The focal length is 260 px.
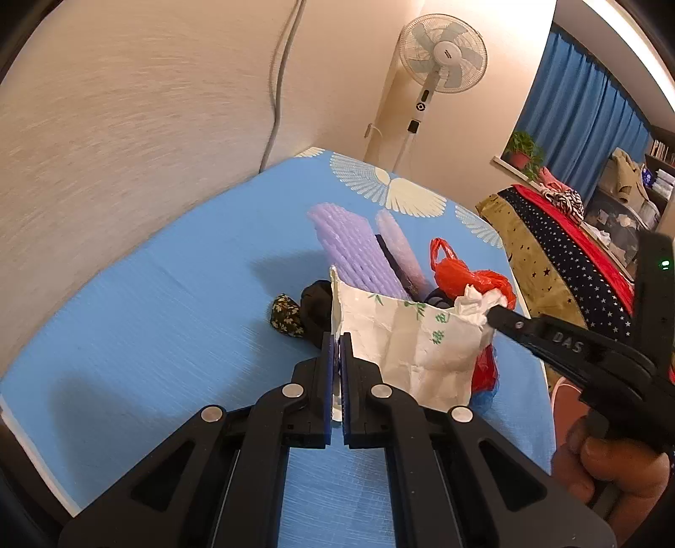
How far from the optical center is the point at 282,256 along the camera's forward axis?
25.9cm

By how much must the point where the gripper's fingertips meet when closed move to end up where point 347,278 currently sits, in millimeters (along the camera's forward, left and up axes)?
(51, -7, 32)

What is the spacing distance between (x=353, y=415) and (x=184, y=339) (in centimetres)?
14.4

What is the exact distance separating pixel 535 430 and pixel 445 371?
0.143m

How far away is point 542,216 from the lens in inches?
26.01

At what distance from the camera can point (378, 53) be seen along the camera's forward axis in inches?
26.05

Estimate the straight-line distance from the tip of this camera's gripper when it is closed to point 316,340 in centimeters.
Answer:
5.8

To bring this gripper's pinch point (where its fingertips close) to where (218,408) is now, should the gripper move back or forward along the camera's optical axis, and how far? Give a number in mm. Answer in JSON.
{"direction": "back", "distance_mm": 64}

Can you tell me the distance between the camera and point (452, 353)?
6.32 inches

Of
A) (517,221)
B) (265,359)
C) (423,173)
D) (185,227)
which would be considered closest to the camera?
(265,359)

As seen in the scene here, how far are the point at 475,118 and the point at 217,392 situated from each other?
5.570 feet

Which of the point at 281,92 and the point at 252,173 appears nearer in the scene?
the point at 281,92

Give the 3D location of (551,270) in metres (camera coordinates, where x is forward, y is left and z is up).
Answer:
(0.534, -0.585, 0.014)

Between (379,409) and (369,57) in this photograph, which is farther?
(369,57)

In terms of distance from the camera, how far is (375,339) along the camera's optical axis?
6.46 inches

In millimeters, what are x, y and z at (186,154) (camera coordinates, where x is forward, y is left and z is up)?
(217, 158, 126)

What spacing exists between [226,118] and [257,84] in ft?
0.219

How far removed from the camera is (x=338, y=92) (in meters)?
0.544

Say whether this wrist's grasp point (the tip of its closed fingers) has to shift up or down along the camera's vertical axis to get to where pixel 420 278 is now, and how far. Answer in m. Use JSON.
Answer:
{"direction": "up", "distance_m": 0.032}

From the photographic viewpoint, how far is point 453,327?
0.165 m

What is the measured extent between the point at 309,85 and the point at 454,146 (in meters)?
1.283

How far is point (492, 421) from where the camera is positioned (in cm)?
17.2

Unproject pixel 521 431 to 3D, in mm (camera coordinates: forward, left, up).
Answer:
(163, -172, -146)

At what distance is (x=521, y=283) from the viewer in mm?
659

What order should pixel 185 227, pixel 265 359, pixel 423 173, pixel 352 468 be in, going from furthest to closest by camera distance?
1. pixel 423 173
2. pixel 185 227
3. pixel 265 359
4. pixel 352 468

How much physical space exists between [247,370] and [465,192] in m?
1.701

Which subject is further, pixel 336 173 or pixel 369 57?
pixel 369 57
